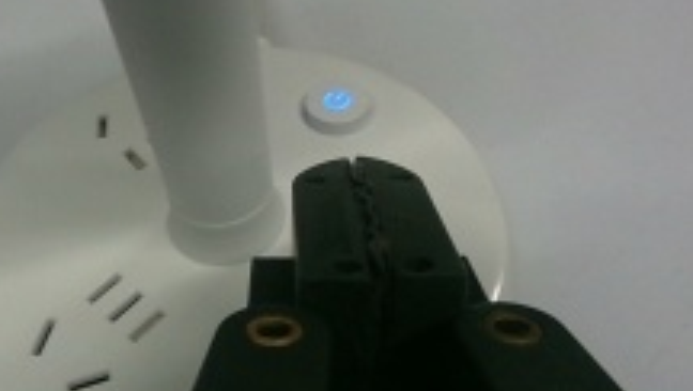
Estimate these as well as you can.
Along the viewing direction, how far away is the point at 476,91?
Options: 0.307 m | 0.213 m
0.213 m
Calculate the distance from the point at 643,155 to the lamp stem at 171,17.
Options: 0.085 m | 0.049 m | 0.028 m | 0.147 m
0.147 m
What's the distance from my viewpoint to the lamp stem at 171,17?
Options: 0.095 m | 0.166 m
0.095 m
